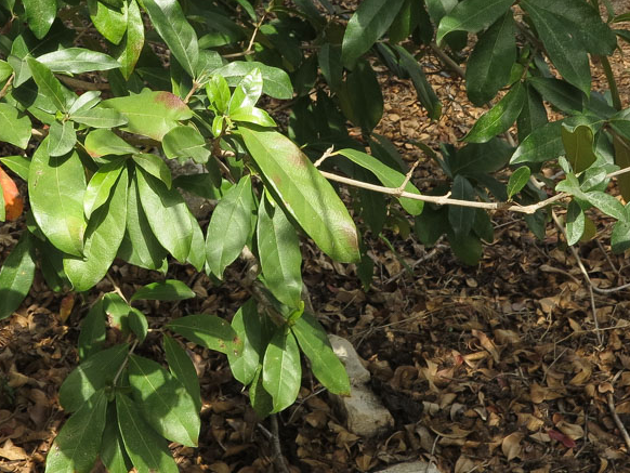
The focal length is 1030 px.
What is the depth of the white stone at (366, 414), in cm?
255.5
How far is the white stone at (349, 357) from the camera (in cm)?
266.4
